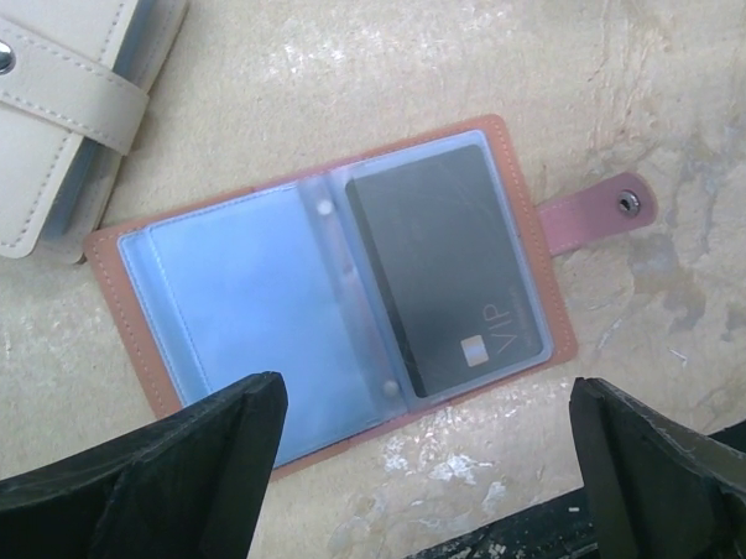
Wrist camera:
[request] To slip past the beige wallet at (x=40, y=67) without contact, should the gripper travel along the left or right part of the frame?
[reply] Right
[request] Which direction word would mislead someone about where the beige wallet is relative to the grey credit card at (x=452, y=275), left or right?
[reply] Right
[request] If your eyes travel down the frame, which of the grey credit card at (x=452, y=275) or the beige wallet is the final one they meet?
[reply] The grey credit card
